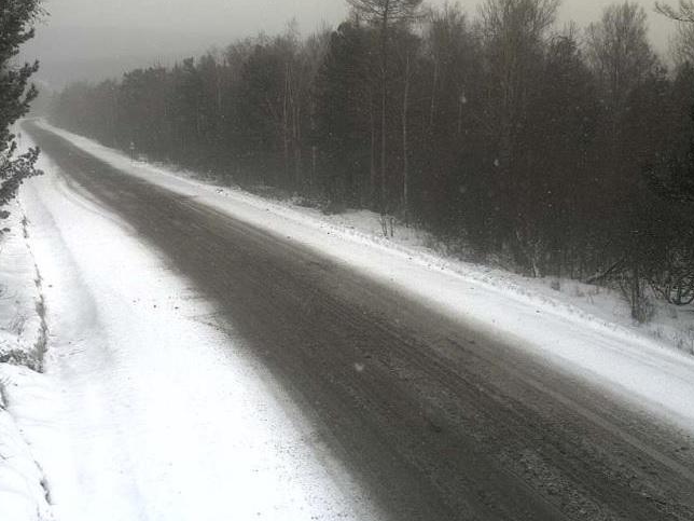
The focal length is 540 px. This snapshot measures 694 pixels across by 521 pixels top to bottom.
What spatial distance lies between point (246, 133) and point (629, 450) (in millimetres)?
31468

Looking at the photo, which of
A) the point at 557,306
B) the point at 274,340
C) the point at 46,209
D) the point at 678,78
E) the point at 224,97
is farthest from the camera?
the point at 224,97

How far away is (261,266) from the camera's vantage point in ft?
35.0

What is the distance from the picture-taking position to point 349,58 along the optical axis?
2517 cm

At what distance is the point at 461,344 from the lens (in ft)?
22.8

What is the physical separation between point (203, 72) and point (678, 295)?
133 ft

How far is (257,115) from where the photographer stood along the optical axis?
31438mm

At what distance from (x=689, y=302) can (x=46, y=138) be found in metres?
66.4

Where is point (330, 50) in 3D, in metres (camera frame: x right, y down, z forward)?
(-0.84, -10.36, 26.81)

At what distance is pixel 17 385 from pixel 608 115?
2355 centimetres

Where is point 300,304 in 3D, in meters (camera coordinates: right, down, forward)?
(-0.74, 0.70, 8.45)

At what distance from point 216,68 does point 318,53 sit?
27.0 feet

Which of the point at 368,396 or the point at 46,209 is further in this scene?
the point at 46,209

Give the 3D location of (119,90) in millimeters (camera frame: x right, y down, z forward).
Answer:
(-29095, -21707, 68351)

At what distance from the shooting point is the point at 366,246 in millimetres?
13151

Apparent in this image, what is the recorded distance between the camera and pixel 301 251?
1210 cm

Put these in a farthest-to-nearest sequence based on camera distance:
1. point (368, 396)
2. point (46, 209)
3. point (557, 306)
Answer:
point (46, 209) > point (557, 306) > point (368, 396)

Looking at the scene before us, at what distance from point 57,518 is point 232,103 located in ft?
115

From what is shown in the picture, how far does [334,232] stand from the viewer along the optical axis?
14918mm

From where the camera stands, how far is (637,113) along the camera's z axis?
20198 mm

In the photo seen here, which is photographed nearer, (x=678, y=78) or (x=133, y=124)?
(x=678, y=78)

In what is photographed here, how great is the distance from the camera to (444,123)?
2525 centimetres

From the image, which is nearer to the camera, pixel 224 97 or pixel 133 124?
pixel 224 97
